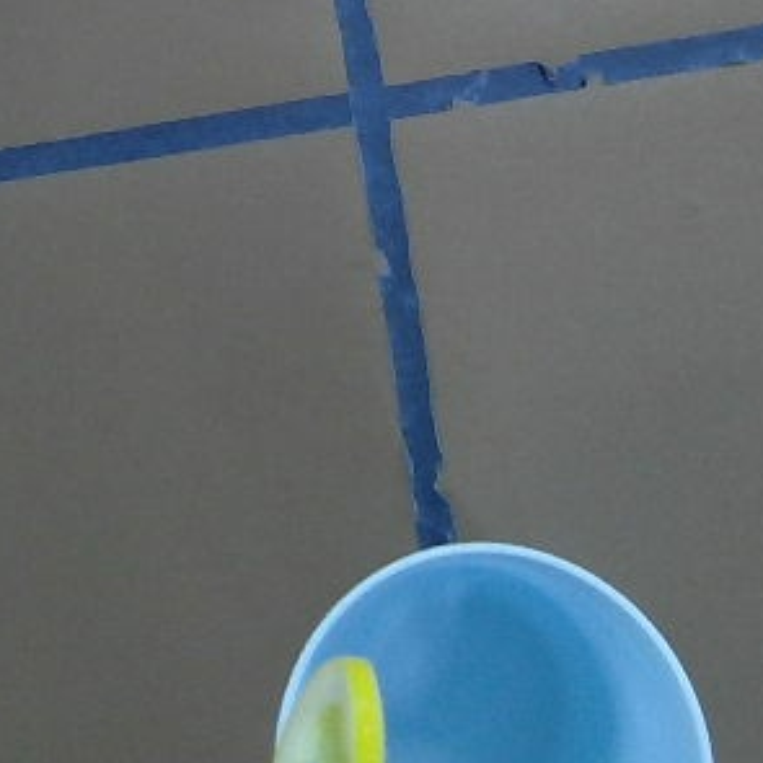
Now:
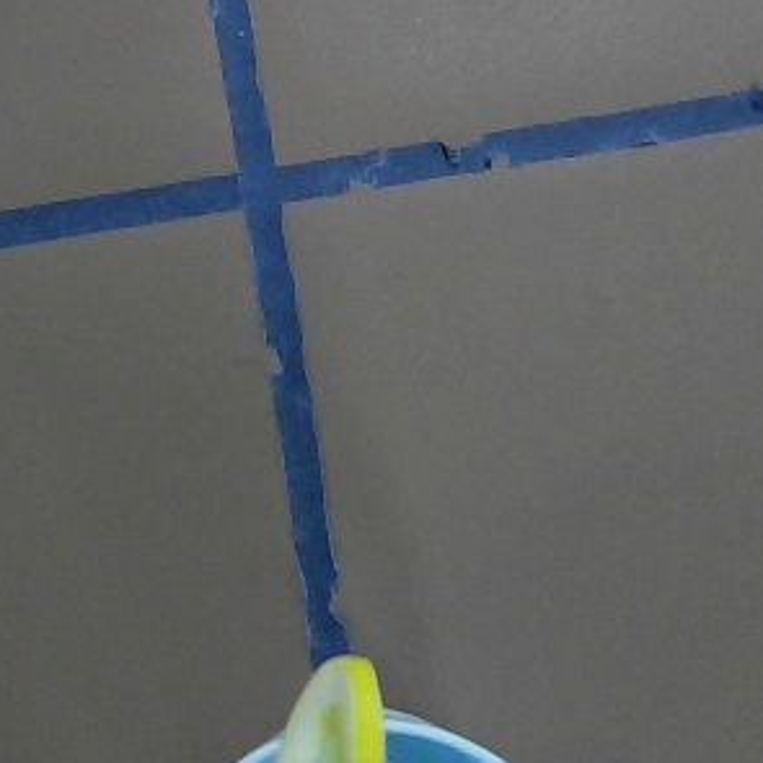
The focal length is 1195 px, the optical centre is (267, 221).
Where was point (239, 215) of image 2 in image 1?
[350, 131]
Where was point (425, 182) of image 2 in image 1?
[525, 99]
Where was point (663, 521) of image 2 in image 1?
[747, 410]
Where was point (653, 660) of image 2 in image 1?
[736, 537]
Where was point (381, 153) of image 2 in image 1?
[483, 73]
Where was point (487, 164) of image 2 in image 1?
[583, 83]
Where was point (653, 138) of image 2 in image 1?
[740, 58]
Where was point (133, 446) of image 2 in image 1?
[253, 338]
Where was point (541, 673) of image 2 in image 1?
[631, 547]
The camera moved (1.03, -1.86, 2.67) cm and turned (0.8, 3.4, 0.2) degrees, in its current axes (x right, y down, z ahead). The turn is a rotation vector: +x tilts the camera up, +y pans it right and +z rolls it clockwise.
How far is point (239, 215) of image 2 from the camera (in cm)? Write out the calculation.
In image 1: (350, 131)
Lens distortion: small
Without the rotation = (350, 131) rotated by (-0.8, -3.4, -0.2) degrees = (279, 148)
Parallax in y = 148 - 215 = -67 px
Pixels from centre = 148 - 221 = -73 px
Depth = (focal length * move down - pixels from centre * move ahead) / parallax = (1195 * (-1.86) - (-73) * 2.67) / (-67) = (-2222.7 - (-194.91)) / (-67) = -2027.79 / (-67) = 30.3 cm
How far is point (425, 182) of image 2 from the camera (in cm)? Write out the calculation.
In image 1: (525, 99)
Lens distortion: small
Without the rotation = (525, 99) rotated by (-0.8, -3.4, -0.2) degrees = (451, 116)
Parallax in y = 116 - 182 = -66 px
Pixels from centre = 116 - 221 = -105 px
Depth = (focal length * move down - pixels from centre * move ahead) / parallax = (1195 * (-1.86) - (-105) * 2.67) / (-66) = (-2222.7 - (-280.35)) / (-66) = -1942.35 / (-66) = 29.4 cm
